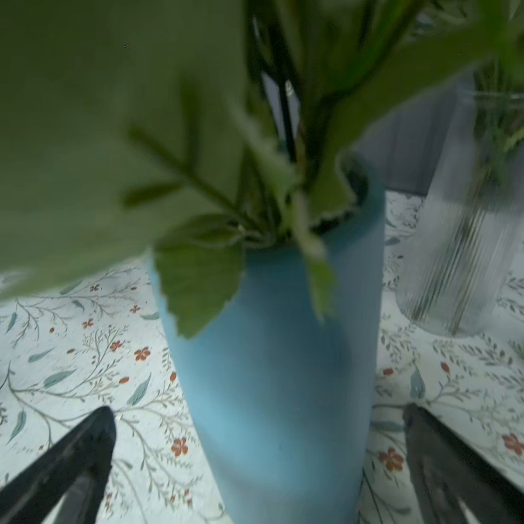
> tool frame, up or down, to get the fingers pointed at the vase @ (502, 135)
up
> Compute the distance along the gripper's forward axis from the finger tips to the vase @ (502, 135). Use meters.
0.151 m
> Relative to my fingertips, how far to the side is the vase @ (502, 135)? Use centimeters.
16.0 cm right
